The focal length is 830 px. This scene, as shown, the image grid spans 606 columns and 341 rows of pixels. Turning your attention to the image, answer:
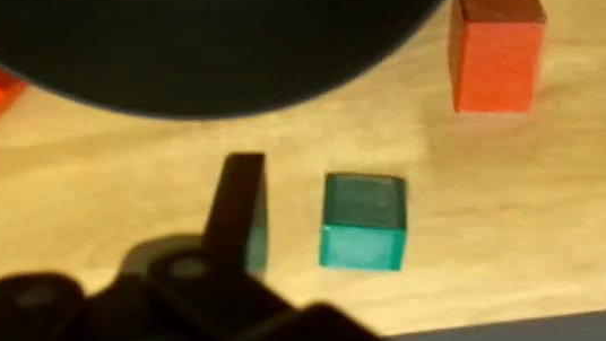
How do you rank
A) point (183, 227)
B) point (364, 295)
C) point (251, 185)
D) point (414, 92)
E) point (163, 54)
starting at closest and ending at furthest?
point (251, 185) < point (163, 54) < point (414, 92) < point (183, 227) < point (364, 295)

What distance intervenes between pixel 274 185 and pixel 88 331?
245 mm

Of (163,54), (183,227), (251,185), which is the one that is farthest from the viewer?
(183,227)

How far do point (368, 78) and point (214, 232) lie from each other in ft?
0.652

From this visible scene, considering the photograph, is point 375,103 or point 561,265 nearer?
point 375,103

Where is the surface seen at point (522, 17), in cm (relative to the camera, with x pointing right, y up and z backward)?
(7.0, 4.9, -25.9)

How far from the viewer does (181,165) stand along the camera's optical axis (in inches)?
13.78

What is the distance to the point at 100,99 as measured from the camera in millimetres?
252

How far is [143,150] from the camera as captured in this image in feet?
1.137

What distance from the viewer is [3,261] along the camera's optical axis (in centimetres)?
39.4

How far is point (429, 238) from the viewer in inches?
14.60

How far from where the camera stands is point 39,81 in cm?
25.0

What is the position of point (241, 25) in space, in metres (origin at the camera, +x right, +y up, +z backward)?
(-0.019, 0.046, -0.263)

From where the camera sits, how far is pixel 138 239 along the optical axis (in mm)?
380

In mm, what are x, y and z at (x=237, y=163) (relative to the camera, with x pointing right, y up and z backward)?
(-11, 1, -146)

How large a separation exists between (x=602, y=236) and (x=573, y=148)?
54mm

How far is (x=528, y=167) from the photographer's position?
341 mm

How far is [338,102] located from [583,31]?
97 millimetres

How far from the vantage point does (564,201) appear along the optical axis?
35.2cm

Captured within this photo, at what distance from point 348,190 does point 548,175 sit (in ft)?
0.277

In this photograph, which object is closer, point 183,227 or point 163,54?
point 163,54

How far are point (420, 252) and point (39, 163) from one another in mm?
169

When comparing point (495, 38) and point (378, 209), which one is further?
point (378, 209)
